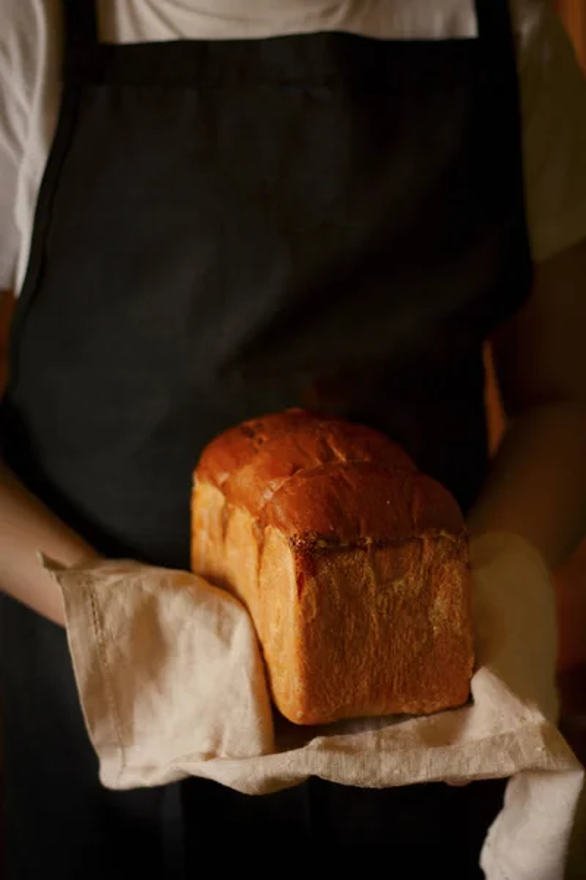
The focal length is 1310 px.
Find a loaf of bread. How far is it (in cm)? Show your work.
Pixel: (339, 566)
Edges: (242, 426), (435, 710)
Apparent span = sqrt((435 - 242)^2 + (710 - 426)^2) = 343 px
Real span ≈ 23.3 cm
Depth = focal length * real span / apparent span = 1310 * 23.3 / 343 = 89.0 cm
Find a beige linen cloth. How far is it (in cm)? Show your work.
Pixel: (233, 738)
Edges: (75, 659), (567, 747)
Apparent span = sqrt((567 - 75)^2 + (747 - 659)^2) = 500 px
Real span ≈ 35.2 cm
Depth = focal length * real span / apparent span = 1310 * 35.2 / 500 = 92.2 cm
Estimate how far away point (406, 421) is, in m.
1.103
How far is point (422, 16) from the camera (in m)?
1.077
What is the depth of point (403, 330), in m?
1.065
